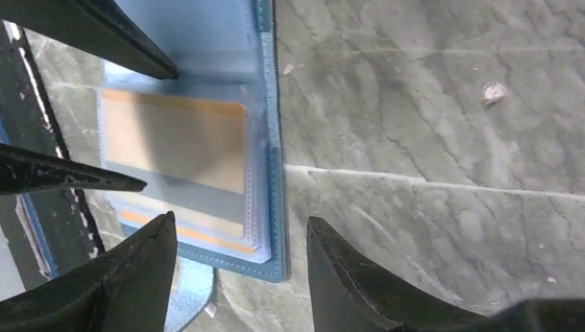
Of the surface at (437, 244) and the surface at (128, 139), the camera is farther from the surface at (128, 139).
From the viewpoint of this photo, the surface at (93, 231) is 26.4 cm away.
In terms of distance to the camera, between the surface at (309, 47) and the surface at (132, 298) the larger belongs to the surface at (309, 47).
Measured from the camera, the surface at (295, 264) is 18.5 cm away.
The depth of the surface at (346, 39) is 15.1 cm.
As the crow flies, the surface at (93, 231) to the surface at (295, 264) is 14.5 cm.
